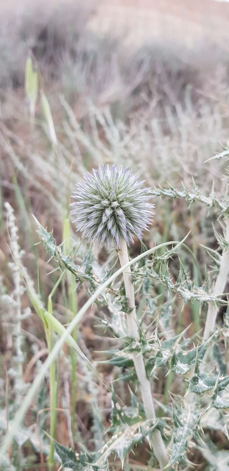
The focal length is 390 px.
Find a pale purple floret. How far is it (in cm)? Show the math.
Pixel: (112, 206)
Edges: (87, 172), (133, 241)
Size in the image = sqrt((133 - 87)**2 + (241 - 172)**2) = 83 px
Physical size ~ 4.5 cm
Distance from the camera = focal length * physical size / size in the image = 390 * 4.5 / 83 = 21.1 cm
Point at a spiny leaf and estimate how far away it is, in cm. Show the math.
Pixel: (184, 429)
Edges: (175, 464), (190, 404)
Size in the image = sqrt((190 - 175)**2 + (464 - 404)**2) = 62 px
Physical size ~ 3.4 cm
Distance from the camera = focal length * physical size / size in the image = 390 * 3.4 / 62 = 21.4 cm
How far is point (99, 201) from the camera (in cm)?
21.0
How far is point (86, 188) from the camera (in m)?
0.211
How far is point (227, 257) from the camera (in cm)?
22.1
